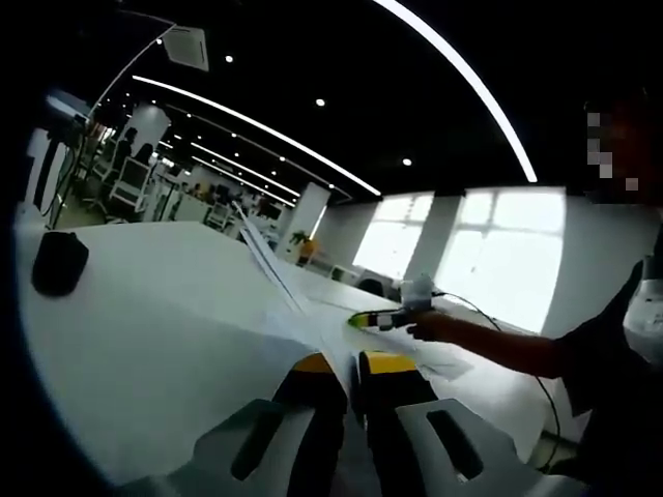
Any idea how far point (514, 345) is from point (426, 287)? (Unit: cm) About 23.4 cm.
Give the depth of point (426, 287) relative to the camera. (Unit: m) About 0.451 m.
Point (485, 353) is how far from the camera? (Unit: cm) About 31.1 cm.
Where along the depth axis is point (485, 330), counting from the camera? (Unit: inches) About 13.0 in.
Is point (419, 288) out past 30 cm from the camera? Yes.
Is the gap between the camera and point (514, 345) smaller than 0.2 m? No.
